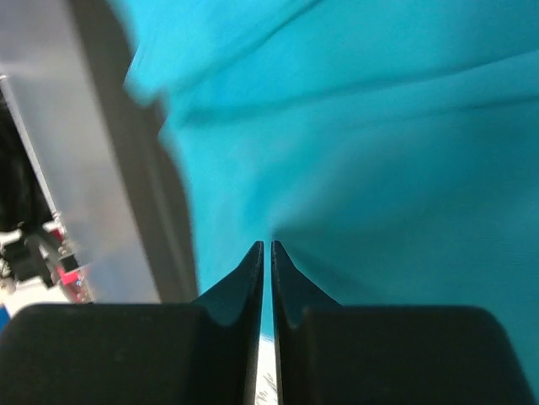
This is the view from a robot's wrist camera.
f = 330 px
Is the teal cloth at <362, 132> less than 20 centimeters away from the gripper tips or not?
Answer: yes
